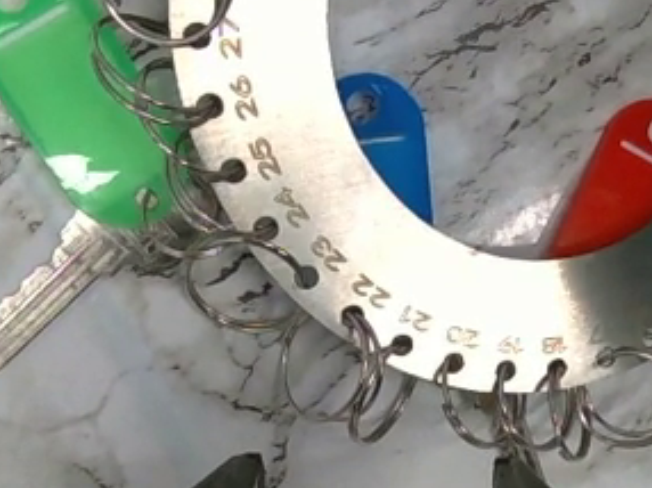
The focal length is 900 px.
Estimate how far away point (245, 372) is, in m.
0.176
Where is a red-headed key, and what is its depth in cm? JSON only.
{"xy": [648, 151], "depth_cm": 18.5}
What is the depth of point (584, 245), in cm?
18.5
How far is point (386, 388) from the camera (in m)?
0.186
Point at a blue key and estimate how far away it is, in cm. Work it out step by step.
Position in the image: (386, 117)
Opposite edges: (369, 74), (428, 222)
Span in pixels = √((428 - 369)² + (222 - 74)²) = 159 px
True span ≈ 2.9 cm
Distance from the camera = focal length × true span / span in pixels = 900 × 2.9 / 159 = 16.4 cm
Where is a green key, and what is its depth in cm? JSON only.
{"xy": [26, 14], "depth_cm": 14.7}
